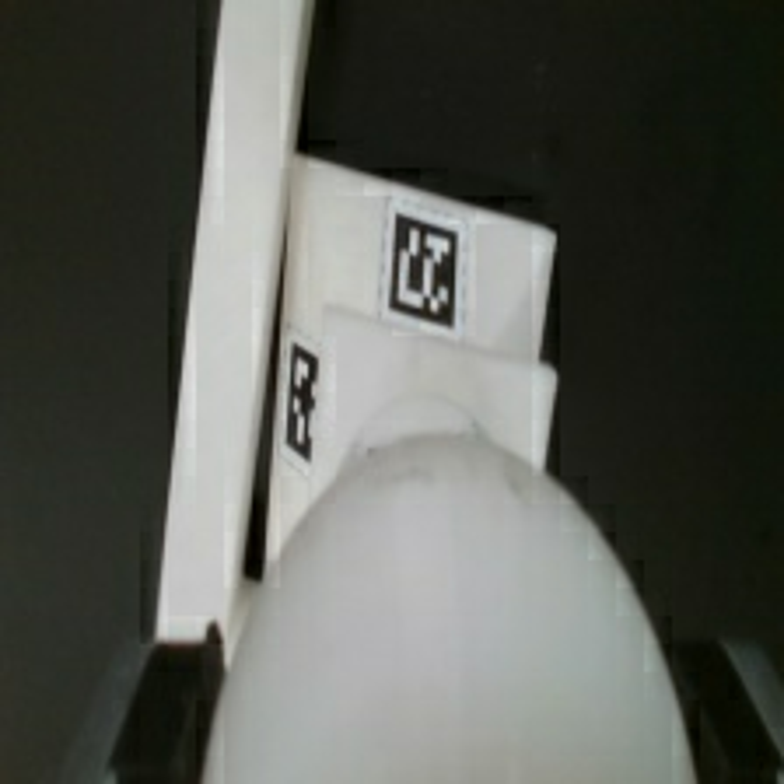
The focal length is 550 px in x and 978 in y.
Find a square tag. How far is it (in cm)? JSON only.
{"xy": [421, 278], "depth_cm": 16.9}
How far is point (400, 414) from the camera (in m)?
0.13
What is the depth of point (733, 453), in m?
0.20
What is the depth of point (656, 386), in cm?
19.9
